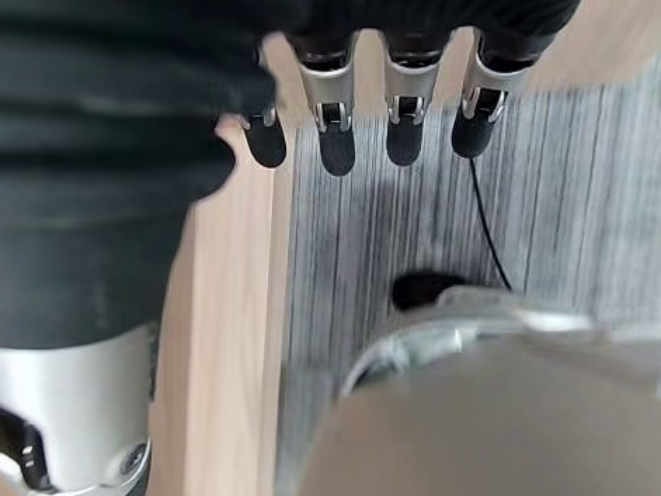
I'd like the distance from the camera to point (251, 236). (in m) approximately 0.577 m
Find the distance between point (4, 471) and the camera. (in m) approximately 0.071 m
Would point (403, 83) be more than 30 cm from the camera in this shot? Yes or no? no
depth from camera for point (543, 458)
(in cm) approximately 16.7 cm
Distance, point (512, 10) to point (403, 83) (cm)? approximately 6.9 cm
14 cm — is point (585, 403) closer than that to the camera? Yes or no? no
